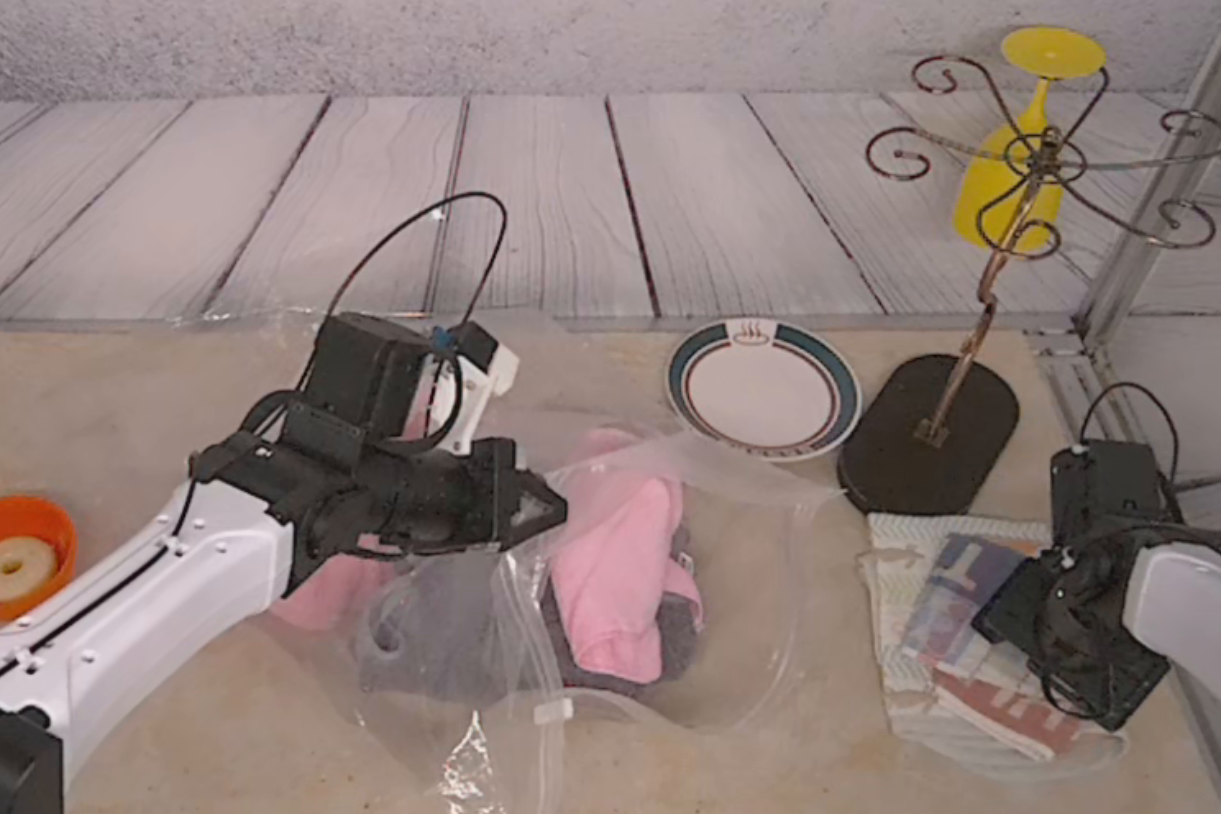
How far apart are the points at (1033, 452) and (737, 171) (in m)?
0.372
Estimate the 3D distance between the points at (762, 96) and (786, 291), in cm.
23.5
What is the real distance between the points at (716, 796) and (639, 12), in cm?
62.6
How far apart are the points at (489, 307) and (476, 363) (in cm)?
47.3
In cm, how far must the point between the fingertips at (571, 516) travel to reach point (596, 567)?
7.4
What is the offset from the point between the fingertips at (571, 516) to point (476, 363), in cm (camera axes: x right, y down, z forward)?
-6.5, -10.1, -4.1
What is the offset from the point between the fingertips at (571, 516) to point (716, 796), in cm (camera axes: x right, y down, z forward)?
11.6, 21.6, 8.7
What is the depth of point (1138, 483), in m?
0.768
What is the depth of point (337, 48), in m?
1.049
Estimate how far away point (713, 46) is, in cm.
104.9
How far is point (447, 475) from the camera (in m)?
0.755
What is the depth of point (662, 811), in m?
0.914
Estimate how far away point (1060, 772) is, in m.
0.922
